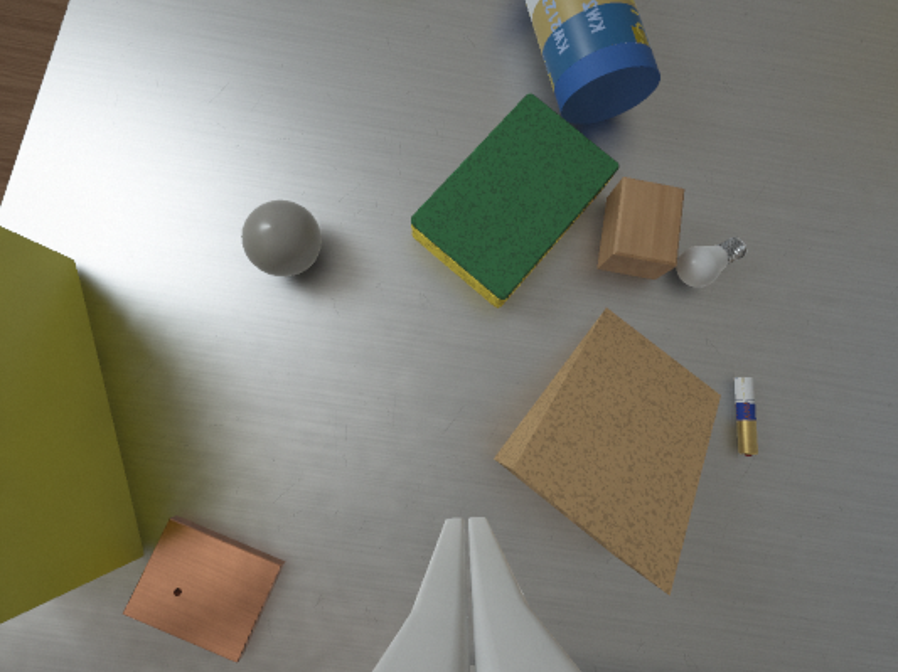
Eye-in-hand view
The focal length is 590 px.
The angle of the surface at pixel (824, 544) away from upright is 90 deg.
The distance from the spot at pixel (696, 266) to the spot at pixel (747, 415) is 9.1 cm.
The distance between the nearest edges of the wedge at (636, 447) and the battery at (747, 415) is 0.8 cm.
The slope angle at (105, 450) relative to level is 90 deg.
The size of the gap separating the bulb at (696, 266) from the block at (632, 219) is 0.9 cm.
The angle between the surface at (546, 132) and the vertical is 90 deg.
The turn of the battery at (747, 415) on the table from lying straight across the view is 88 deg.
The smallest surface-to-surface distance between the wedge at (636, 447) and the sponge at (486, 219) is 4.8 cm.
